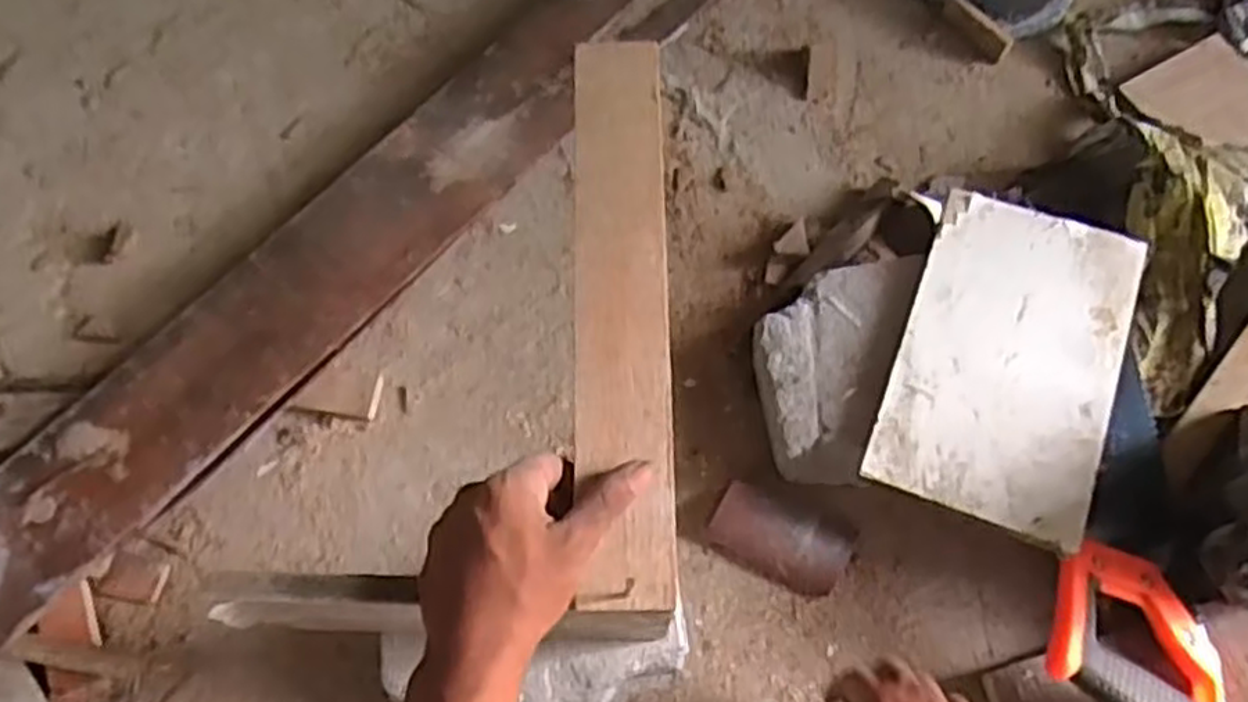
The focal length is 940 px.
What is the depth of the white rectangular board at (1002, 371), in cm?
67.1
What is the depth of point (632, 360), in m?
0.522
